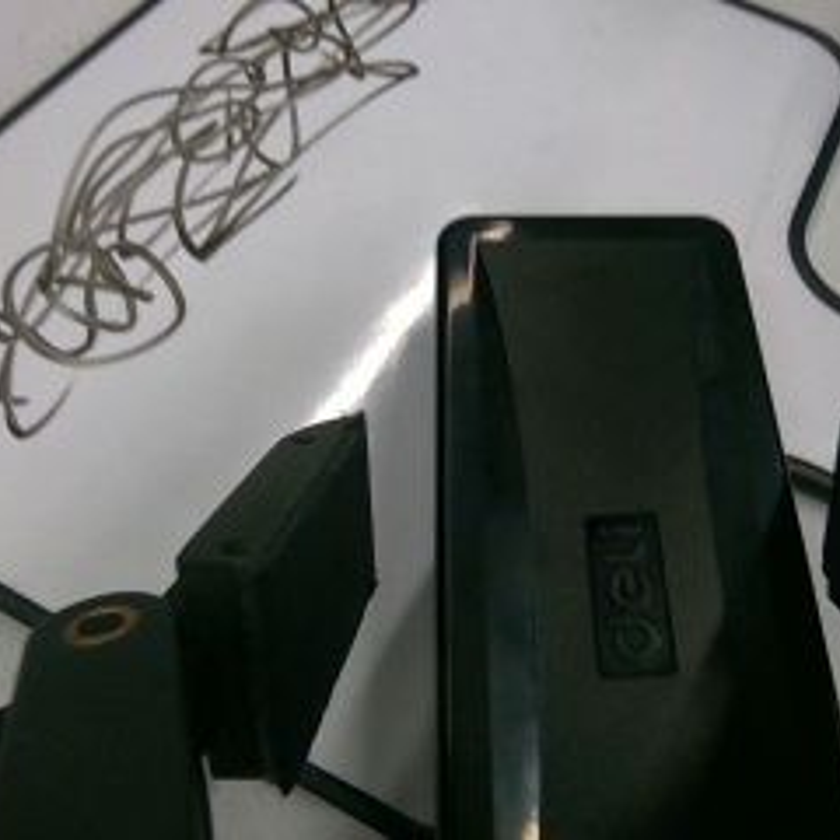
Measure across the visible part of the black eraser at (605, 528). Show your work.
True span ≈ 4.6 cm
Edge pixels: (439, 528), (796, 528)
Apparent span = 796 - 439 = 357 px
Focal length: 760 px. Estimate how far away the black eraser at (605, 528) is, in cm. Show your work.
Distance from the camera = focal length × true span / apparent span = 760 × 4.6 / 357 = 9.8 cm
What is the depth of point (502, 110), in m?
0.174
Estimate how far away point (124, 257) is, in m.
0.148
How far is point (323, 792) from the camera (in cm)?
11.0
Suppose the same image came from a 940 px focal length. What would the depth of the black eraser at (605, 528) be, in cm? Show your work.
Distance from the camera = focal length × true span / apparent span = 940 × 4.6 / 357 = 12.1 cm
